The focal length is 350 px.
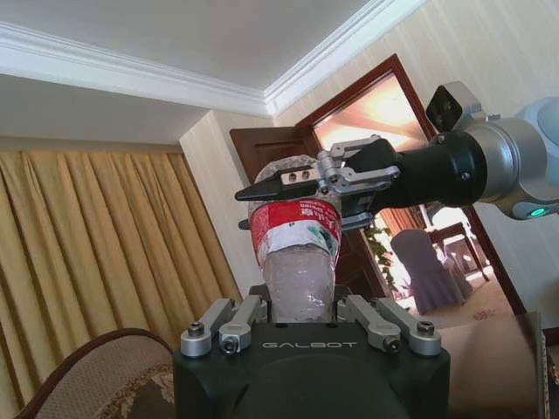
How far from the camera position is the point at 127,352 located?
1.603 m

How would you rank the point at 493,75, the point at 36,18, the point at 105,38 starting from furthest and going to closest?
the point at 493,75 → the point at 105,38 → the point at 36,18

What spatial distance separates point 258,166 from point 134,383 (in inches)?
55.96

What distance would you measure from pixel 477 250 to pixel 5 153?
3066 millimetres

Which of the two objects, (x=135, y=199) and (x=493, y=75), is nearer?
(x=493, y=75)

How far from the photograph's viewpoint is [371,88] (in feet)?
8.119

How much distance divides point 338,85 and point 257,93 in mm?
720

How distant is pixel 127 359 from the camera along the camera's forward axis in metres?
1.578

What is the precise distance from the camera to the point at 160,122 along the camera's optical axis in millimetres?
2377

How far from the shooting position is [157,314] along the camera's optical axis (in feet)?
7.941

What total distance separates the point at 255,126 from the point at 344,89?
748mm

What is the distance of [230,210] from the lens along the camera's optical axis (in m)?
2.455

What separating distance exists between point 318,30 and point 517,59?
4.089 feet

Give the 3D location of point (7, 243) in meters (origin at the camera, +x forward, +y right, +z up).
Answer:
(1.939, -1.557, -0.170)

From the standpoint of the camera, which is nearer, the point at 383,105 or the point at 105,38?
the point at 105,38

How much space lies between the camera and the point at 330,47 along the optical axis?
2588 millimetres

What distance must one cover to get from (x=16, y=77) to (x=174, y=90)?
0.872m

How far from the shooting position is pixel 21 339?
181.7 centimetres

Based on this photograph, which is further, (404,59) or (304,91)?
(304,91)

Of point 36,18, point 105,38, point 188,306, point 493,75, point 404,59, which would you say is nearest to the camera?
point 36,18

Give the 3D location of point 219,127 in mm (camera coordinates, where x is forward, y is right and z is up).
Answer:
(2427, -433, 610)

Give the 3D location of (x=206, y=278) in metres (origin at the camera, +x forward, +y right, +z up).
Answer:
(2.850, -0.616, -0.531)

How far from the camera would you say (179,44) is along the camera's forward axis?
6.664 ft
